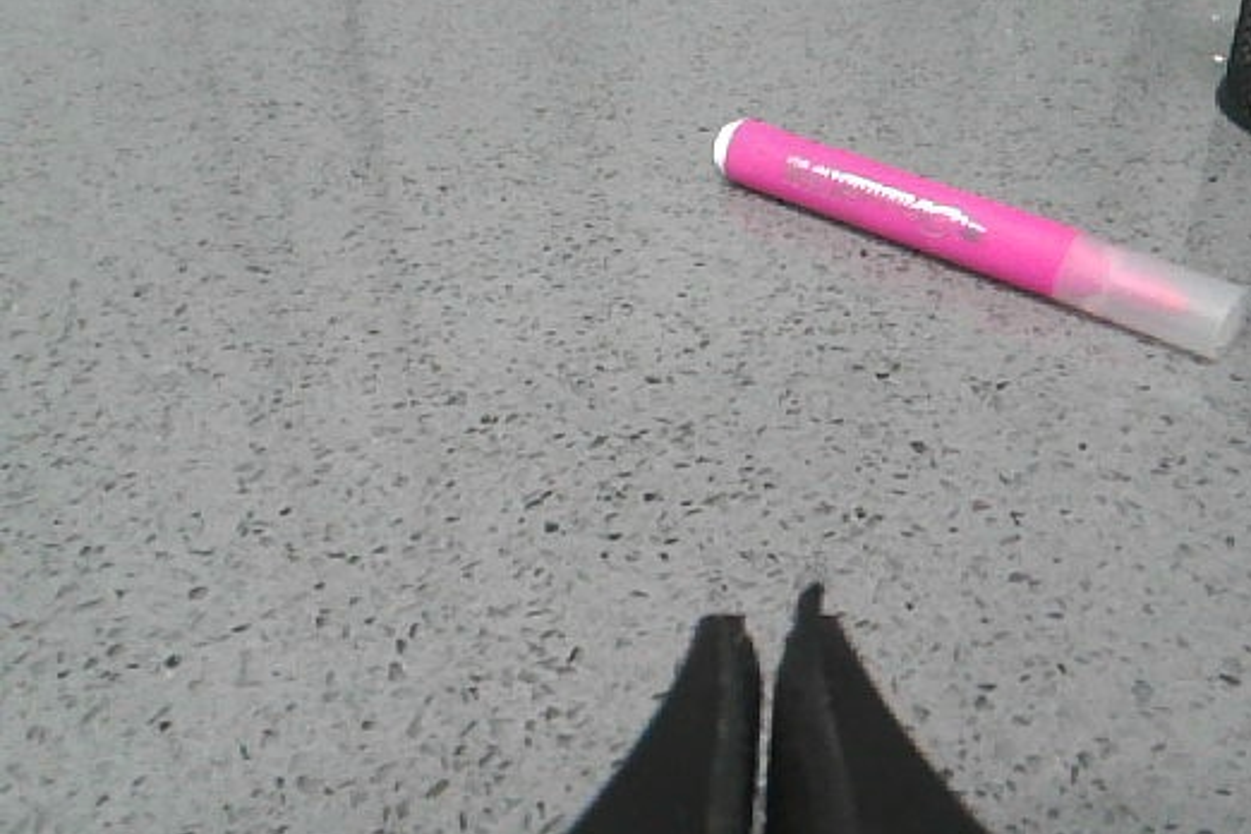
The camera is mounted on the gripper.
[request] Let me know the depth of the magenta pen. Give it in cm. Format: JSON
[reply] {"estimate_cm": 25.9}
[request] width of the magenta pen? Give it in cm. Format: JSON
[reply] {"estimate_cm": 1.6}
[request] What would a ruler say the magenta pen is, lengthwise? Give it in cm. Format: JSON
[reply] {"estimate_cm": 13.2}
